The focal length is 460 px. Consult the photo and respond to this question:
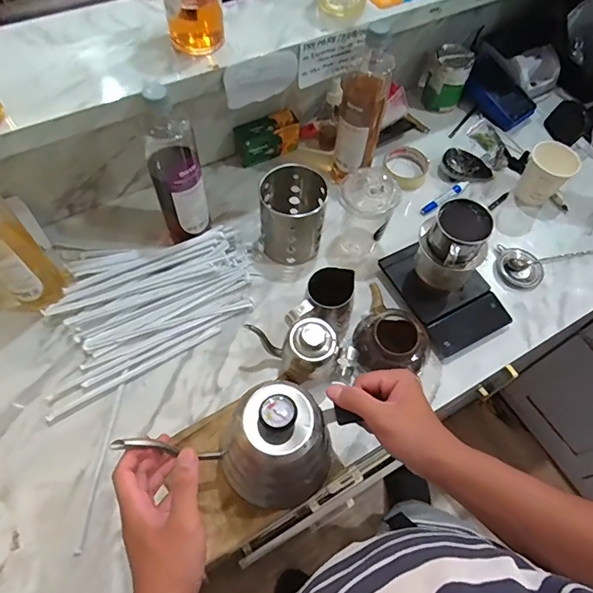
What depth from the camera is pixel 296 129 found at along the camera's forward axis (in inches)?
32.37

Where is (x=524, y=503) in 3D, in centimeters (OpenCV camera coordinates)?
(19.4, 17.6, 38.8)

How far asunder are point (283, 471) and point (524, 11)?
0.955 metres

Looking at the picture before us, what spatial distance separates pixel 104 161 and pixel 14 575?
0.566 metres

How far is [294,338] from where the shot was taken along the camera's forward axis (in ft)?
1.914

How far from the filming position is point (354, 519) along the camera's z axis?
1321mm

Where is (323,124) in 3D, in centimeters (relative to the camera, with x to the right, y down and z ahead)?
(4.9, -31.6, 83.8)

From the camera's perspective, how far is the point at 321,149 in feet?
2.888

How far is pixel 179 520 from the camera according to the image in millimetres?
372

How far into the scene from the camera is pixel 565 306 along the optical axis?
71.9 centimetres

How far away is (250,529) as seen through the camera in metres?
0.556

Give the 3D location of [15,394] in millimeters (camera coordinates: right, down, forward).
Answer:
(-385, 134, 625)

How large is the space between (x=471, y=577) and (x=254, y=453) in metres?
0.211

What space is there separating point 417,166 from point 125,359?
0.601 meters

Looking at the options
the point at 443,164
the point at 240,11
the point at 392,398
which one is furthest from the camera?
the point at 443,164

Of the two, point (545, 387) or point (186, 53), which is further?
point (545, 387)

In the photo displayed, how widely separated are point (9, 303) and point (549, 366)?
1.244 m

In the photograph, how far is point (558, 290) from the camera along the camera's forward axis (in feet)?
2.426

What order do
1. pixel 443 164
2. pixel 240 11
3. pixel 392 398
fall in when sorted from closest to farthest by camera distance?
pixel 392 398, pixel 240 11, pixel 443 164

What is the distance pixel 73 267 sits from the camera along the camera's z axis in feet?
2.295

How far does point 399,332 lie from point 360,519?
871 mm

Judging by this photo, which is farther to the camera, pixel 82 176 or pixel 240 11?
pixel 82 176

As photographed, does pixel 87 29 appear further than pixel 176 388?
Yes
